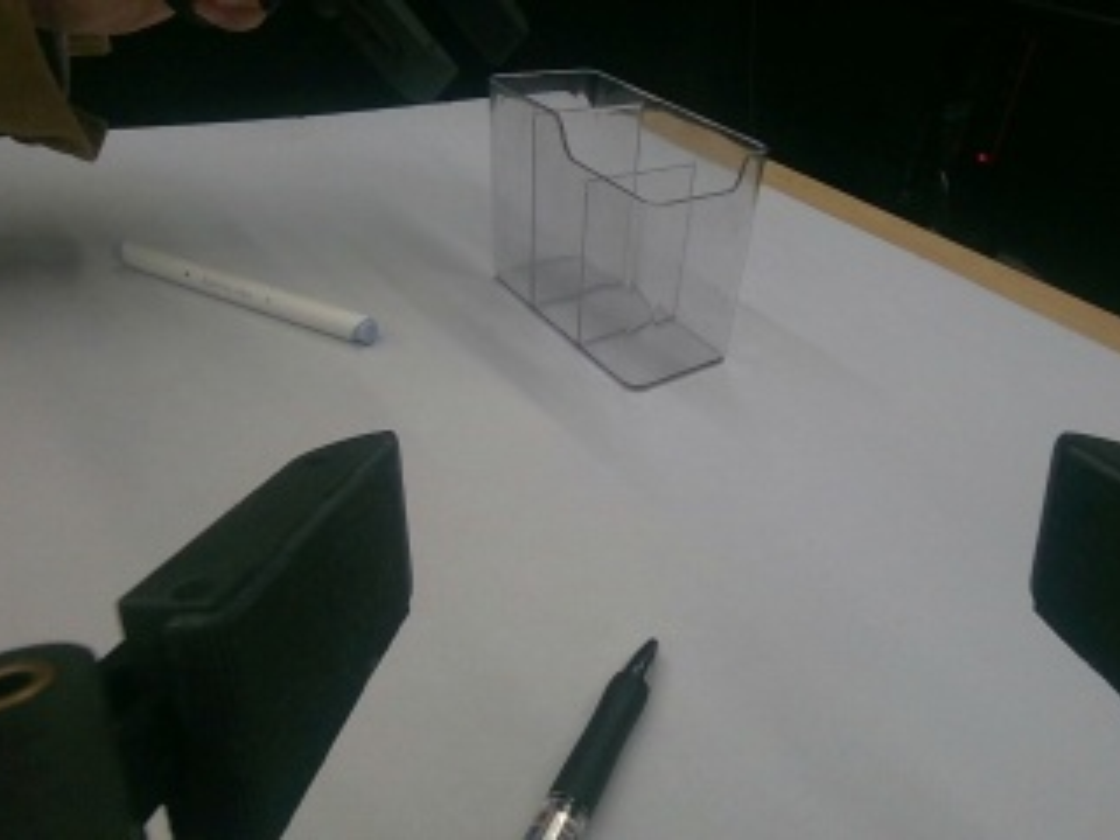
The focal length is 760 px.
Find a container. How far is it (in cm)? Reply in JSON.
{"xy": [596, 285], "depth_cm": 32.7}
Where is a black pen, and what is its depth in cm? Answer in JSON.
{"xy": [582, 778], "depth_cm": 18.5}
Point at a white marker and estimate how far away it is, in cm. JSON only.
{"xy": [281, 306], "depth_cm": 34.4}
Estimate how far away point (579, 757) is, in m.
0.190
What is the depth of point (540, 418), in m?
0.314
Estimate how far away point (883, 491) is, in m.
0.301
